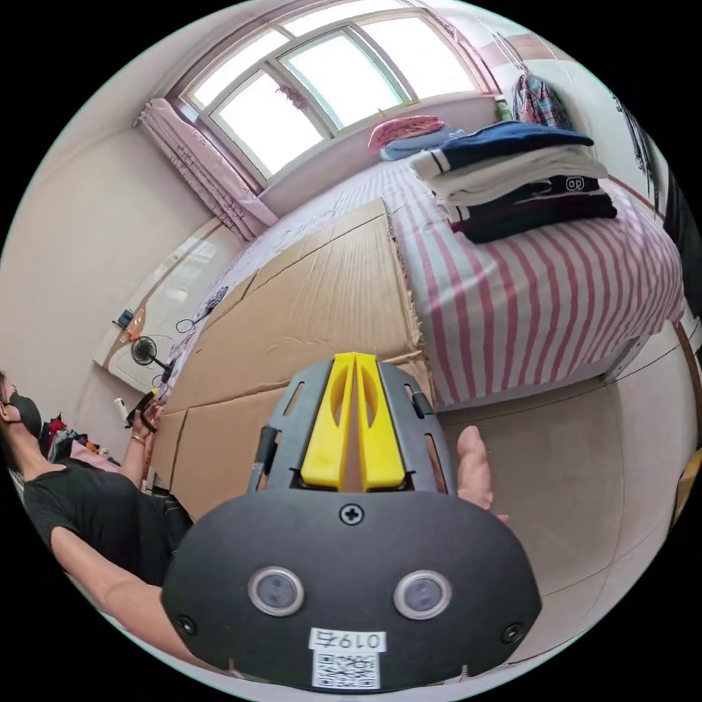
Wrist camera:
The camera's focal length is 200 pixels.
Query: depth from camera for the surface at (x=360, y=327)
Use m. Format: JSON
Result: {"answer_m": 0.29}
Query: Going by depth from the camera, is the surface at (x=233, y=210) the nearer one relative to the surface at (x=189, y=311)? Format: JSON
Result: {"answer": false}
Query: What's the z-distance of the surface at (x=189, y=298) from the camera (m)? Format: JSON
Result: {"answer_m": 1.72}
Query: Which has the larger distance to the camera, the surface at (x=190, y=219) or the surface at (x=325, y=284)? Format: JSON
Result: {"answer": "surface at (x=190, y=219)"}
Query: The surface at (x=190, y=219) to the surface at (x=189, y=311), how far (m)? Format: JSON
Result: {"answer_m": 1.40}
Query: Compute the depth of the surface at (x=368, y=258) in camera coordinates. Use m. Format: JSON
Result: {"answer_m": 0.40}
